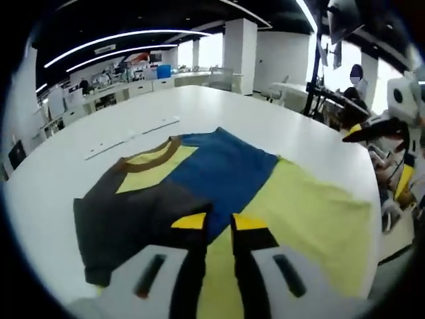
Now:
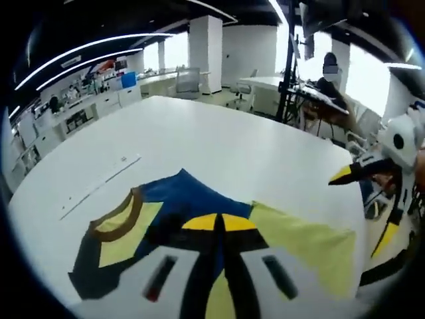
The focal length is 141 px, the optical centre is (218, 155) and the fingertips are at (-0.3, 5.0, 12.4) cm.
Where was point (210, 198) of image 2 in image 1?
[244, 148]
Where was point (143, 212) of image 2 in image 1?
[177, 152]
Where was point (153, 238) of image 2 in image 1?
[182, 171]
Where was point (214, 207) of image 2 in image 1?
[245, 155]
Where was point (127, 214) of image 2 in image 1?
[162, 153]
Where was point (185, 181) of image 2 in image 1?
[221, 134]
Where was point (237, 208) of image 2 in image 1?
[265, 159]
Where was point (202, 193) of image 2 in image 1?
[236, 143]
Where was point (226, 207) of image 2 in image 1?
[257, 157]
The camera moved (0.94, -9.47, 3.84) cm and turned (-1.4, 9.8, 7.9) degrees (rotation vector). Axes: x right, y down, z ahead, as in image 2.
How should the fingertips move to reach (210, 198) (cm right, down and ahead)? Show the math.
In image 1: (244, 148)
Lens distortion: small
Corrected for the turn = (244, 148) rotated by (1.4, -9.8, -7.9) degrees = (218, 143)
Disparity in y = 143 − 198 = -55 px
Pixels from centre = 143 − 155 = -12 px
Depth = (focal length × move down − pixels from centre × move ahead) / disparity = (141 × (-9.47) − (-12) × 3.84) / (-55) = (-1335.27 − (-46.08)) / (-55) = -1289.19 / (-55) = 23.4 cm
Right of the camera = (x − centre x) × depth / focal length = (210 − 218) × 23.4 / 141 = -1.3 cm
Down from the camera = (y − centre y) × depth / focal length = (198 − 155) × 23.4 / 141 = 7.1 cm
From the fingertips = (right, down, depth) − fingertips = (-1.3, 7.1, 23.4) − (-0.3, 5.0, 12.4) = (-1.0, 2.1, 11.0) cm
Would closing now pinch that exact spot? no
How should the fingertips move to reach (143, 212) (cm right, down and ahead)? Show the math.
In image 1: (177, 152)
Lens distortion: too large to triangulate
Depth ≈ 20.0 cm
Right of the camera ≈ -12.7 cm
Down from the camera ≈ 9.6 cm
From the fingertips = (right, down, depth) − fingertips = (-12.7, 9.6, 20.0) − (-0.3, 5.0, 12.4) = (-12.4, 4.6, 7.6) cm
Would closing now pinch that exact spot? no
